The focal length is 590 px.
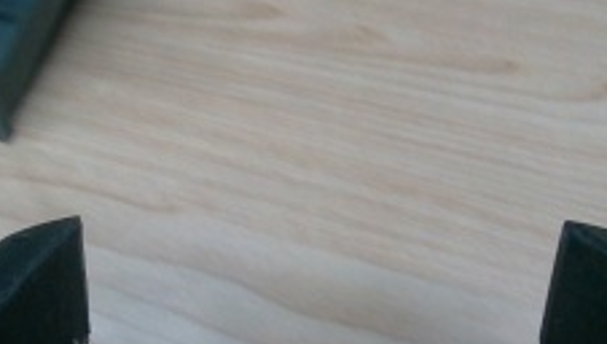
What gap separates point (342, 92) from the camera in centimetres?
19.3

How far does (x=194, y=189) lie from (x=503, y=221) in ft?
0.283

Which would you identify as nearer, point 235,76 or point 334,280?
point 334,280

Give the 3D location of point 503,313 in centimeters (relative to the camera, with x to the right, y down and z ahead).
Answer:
(5.0, 3.6, 14.8)

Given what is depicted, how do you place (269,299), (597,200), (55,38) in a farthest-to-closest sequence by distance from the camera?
(55,38) > (597,200) > (269,299)

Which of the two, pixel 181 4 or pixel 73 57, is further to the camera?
pixel 181 4

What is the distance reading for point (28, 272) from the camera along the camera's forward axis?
0.233 feet

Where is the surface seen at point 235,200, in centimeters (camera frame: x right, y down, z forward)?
(-1.9, 0.8, 16.2)

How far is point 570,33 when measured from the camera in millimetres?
224

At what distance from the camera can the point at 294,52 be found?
0.204 m

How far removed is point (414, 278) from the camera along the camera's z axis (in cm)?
15.2

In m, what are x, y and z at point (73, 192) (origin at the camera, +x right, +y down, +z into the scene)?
(-0.064, 0.006, 0.158)

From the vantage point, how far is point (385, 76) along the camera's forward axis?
7.87 inches

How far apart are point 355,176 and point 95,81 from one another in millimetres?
88

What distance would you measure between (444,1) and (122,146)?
134mm

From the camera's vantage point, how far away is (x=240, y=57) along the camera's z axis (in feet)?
0.654

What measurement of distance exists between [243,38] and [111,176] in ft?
0.238

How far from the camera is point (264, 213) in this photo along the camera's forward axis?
0.160 m

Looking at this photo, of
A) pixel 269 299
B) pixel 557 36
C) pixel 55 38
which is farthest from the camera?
pixel 557 36

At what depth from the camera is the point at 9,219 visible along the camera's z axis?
150mm

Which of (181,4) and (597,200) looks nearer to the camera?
(597,200)

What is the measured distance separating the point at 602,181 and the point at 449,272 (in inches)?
2.38

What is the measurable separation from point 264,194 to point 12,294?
0.328 feet
